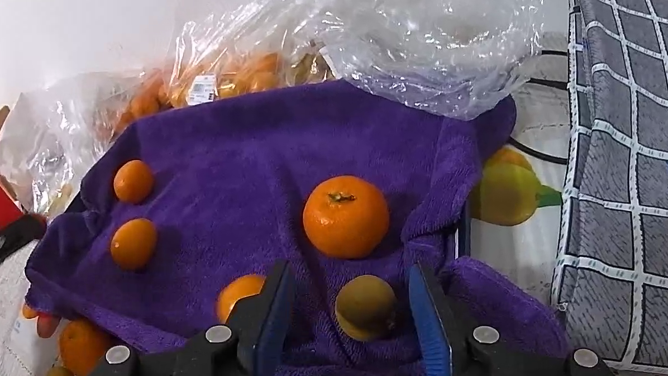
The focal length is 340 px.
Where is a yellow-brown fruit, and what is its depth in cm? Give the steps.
Location: (365, 307)
Edge pixels: (335, 304), (396, 312)
Span in pixels = sqrt((396 - 335)^2 + (312 - 304)^2) = 62 px
Actual span ≈ 2.5 cm
Depth = focal length * actual span / span in pixels = 340 * 2.5 / 62 = 13.7 cm
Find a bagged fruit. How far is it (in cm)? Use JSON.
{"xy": [234, 81], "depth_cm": 33.1}
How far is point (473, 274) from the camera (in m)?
0.116
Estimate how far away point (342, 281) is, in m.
0.165
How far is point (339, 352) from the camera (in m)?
0.135
